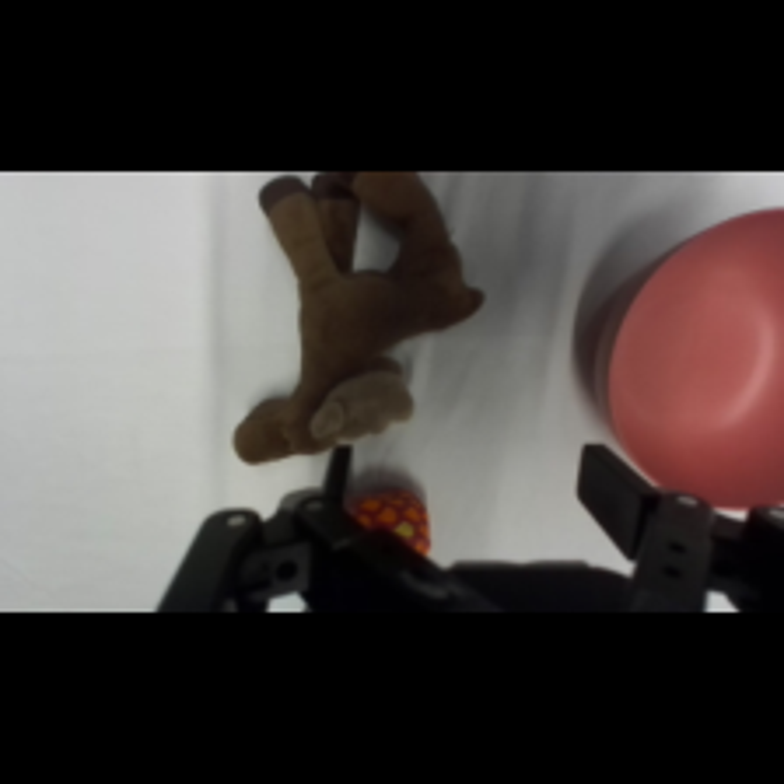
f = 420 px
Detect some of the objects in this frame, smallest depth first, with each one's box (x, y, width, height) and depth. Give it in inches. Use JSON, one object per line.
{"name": "brown moose plush toy", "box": [234, 172, 249, 294], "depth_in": 9.8}
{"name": "red bowl", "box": [609, 210, 175, 298], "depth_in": 11.6}
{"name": "red patterned ball", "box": [346, 490, 84, 66], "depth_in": 11.9}

